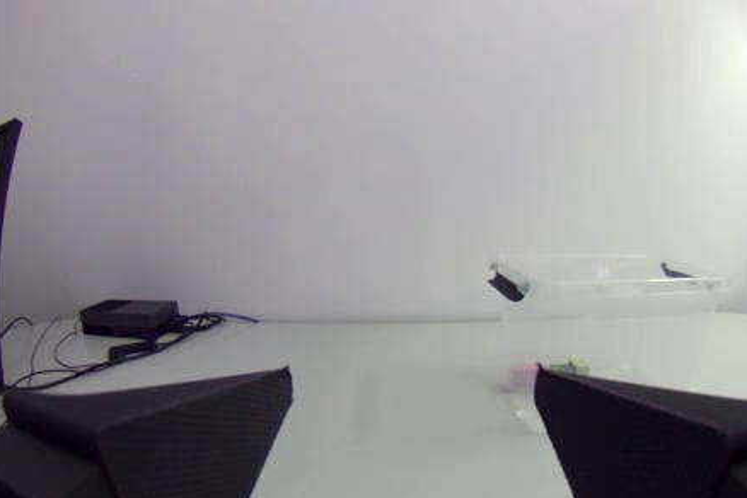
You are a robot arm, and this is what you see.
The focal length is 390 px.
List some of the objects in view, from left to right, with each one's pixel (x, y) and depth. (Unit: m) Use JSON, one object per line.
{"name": "pink block", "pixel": [522, 377], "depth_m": 0.411}
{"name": "clear plastic box", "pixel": [580, 311], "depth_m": 0.351}

